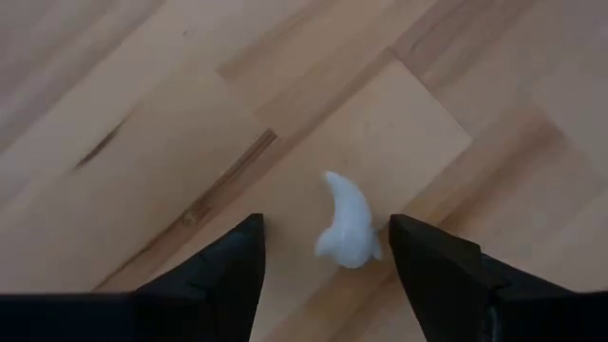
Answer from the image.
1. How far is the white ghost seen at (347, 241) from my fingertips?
0.007 m
